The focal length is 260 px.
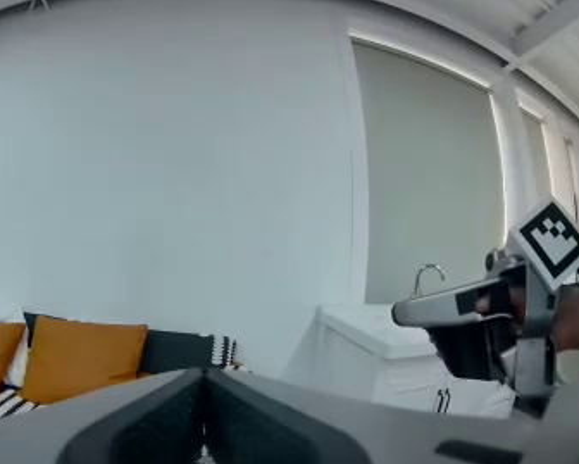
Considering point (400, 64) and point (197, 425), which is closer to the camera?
point (197, 425)

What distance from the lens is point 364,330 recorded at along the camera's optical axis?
36.87 inches

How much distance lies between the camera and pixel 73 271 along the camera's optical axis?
2.994 ft

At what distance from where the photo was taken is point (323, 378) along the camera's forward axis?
113.4cm

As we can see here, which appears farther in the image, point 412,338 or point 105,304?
point 105,304

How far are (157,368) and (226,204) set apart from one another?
791 millimetres

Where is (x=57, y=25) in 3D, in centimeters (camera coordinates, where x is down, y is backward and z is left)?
(-137.2, -95.2, 128.7)

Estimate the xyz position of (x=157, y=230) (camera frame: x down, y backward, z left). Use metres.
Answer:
(-0.013, -1.058, 0.579)

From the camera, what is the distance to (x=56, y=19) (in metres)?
0.949

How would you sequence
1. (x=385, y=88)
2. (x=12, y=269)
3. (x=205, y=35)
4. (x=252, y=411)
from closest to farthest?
(x=252, y=411) < (x=12, y=269) < (x=205, y=35) < (x=385, y=88)

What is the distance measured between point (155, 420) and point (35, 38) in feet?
6.957

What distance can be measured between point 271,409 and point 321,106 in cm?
146.9

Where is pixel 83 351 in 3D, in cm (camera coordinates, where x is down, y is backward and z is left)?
(47.4, -72.9, 76.2)

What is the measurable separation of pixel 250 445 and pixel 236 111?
1.338 metres

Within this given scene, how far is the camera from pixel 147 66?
1100 millimetres

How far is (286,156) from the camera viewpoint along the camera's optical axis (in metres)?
1.265

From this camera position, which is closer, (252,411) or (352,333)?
(252,411)

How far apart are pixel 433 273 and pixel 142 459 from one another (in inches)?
61.33

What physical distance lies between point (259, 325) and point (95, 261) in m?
0.828

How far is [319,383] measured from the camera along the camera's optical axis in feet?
3.802

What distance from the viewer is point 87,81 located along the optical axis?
0.997 meters

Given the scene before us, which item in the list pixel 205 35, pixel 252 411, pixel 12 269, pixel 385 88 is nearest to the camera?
pixel 252 411

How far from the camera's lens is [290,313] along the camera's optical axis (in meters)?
1.215
